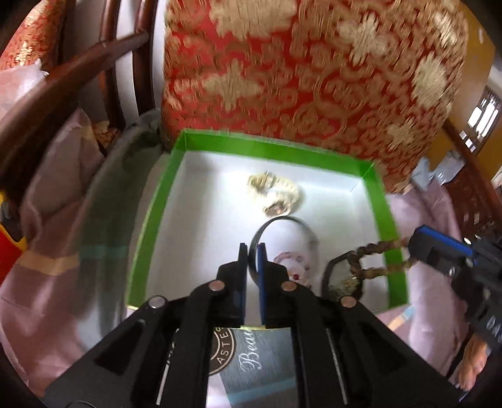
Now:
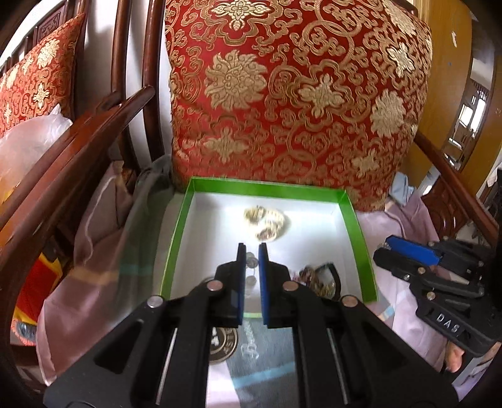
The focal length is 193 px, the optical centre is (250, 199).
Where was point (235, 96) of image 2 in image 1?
[252, 22]
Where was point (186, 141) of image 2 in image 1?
[180, 83]
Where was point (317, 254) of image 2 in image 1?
[335, 240]
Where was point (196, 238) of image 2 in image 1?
[185, 209]
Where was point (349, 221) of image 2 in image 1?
[377, 202]
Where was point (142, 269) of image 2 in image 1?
[113, 250]
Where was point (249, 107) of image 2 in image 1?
[270, 37]
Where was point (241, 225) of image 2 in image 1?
[244, 195]
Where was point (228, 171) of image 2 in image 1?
[233, 123]
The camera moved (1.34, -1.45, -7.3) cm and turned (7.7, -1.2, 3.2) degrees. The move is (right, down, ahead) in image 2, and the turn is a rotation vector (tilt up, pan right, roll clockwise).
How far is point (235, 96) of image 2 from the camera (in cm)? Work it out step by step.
In image 1: (252, 22)
Lens distortion: too large to triangulate
Depth ≈ 20.3 cm
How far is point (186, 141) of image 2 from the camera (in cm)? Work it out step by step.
In image 1: (180, 83)
Lens distortion: too large to triangulate
Depth ≈ 26.8 cm
